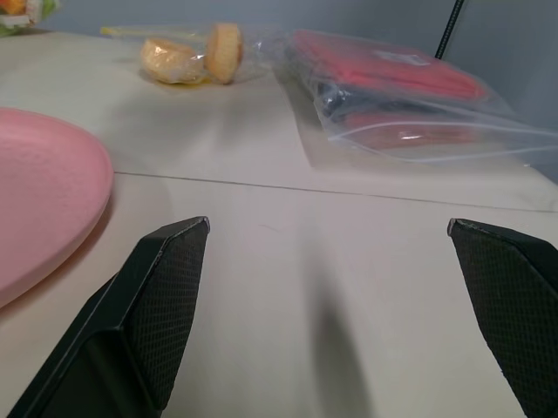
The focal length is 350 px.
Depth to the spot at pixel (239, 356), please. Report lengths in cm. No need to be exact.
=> 14
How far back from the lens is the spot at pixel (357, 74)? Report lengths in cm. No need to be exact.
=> 34
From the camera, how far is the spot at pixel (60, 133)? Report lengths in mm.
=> 237
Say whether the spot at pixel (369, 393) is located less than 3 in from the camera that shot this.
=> nope
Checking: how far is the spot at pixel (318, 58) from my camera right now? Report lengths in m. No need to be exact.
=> 0.36
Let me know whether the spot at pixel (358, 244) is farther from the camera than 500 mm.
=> nope
